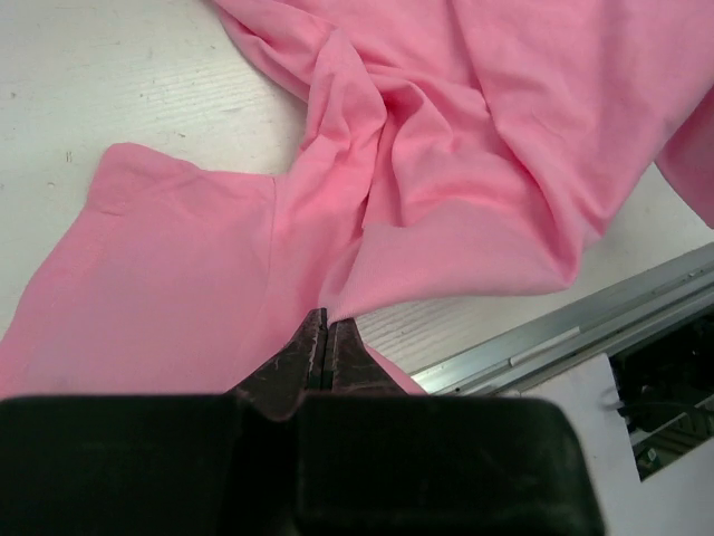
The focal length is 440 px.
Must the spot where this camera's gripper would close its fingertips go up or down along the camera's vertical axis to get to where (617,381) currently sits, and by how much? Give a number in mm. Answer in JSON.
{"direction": "down", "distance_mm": 75}

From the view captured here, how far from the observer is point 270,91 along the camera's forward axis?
297 mm

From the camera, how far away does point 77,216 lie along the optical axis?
0.26 metres

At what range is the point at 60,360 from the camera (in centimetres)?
24.7

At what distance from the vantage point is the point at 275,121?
0.974 feet

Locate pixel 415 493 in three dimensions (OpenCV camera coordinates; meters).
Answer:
(0.005, 0.015, 0.030)

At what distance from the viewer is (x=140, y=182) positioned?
26.4 centimetres

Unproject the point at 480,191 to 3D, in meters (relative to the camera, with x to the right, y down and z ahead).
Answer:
(0.075, -0.046, 0.248)

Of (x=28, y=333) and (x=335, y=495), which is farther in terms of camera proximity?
(x=28, y=333)

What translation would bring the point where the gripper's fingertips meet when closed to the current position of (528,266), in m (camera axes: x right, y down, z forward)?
(0.096, -0.020, 0.070)

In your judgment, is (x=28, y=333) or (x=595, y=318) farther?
(x=595, y=318)

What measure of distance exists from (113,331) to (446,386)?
22.6 cm

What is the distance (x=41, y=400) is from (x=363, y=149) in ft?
0.87

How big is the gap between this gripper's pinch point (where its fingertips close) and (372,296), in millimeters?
43

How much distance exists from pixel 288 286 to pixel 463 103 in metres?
0.16

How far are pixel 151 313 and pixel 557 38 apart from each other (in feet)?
0.96

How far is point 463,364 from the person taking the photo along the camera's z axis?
1.074 feet

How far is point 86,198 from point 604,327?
400 millimetres

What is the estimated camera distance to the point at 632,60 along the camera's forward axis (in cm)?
24.4

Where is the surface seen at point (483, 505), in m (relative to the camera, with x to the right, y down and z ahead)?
(0.009, 0.016, 0.030)

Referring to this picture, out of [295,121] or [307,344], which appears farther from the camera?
[295,121]

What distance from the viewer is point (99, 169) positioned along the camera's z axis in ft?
0.84

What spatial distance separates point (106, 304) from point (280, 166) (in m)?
0.14

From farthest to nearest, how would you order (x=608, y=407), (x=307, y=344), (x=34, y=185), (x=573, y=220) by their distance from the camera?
1. (x=608, y=407)
2. (x=34, y=185)
3. (x=573, y=220)
4. (x=307, y=344)

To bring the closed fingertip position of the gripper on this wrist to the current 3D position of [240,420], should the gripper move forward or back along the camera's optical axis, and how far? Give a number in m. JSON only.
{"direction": "back", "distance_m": 0.109}

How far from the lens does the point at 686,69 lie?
235 mm

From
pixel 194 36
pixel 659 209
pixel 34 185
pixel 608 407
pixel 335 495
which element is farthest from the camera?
pixel 659 209
